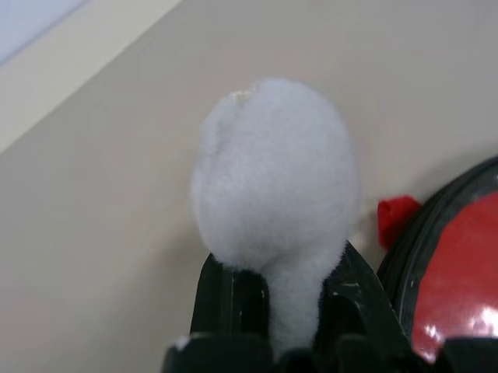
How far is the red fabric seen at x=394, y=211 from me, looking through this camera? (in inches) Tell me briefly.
The red fabric seen at x=394, y=211 appears at a camera distance of 6 in.
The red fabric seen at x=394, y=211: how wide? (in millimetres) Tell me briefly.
The real-world width of the red fabric seen at x=394, y=211 is close to 14 mm.
